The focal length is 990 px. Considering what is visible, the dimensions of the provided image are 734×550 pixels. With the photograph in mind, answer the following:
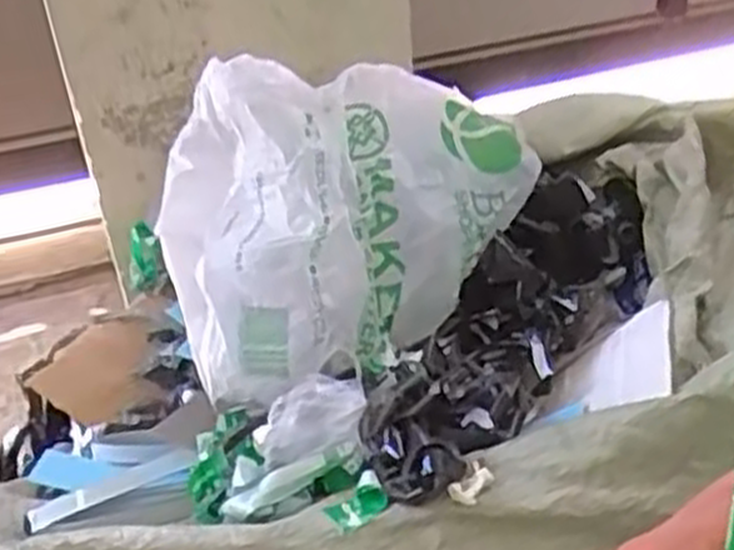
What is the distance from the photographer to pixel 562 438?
2.039 feet

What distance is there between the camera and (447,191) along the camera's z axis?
2.492ft

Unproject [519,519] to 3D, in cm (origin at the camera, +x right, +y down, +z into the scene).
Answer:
(9.4, 15.0, 60.6)

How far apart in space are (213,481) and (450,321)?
21.8 cm

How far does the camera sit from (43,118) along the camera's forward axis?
6.216 feet

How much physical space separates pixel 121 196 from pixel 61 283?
79.3cm

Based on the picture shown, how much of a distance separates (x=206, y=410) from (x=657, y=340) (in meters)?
0.346

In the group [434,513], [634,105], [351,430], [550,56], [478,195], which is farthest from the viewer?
[550,56]

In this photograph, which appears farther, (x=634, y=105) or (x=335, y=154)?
(x=634, y=105)

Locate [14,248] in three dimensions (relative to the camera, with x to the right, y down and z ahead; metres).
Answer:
(-0.714, -0.054, 2.013)

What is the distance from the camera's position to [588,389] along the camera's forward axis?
0.725m

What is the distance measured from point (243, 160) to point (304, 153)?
1.98 inches

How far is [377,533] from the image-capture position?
0.618 m

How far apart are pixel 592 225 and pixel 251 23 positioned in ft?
1.284

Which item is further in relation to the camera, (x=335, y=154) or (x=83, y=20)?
(x=83, y=20)

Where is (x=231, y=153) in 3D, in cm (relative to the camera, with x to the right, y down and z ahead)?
(-10.3, -9.3, 75.9)

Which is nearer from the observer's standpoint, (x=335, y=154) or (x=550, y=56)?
(x=335, y=154)

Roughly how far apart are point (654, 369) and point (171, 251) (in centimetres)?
37.8

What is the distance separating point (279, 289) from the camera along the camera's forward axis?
72.9cm

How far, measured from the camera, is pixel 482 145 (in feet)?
2.572

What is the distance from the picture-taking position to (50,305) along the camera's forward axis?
5.600 ft

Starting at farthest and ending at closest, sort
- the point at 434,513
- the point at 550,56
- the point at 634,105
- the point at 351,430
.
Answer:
the point at 550,56
the point at 634,105
the point at 351,430
the point at 434,513

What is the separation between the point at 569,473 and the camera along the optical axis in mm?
611
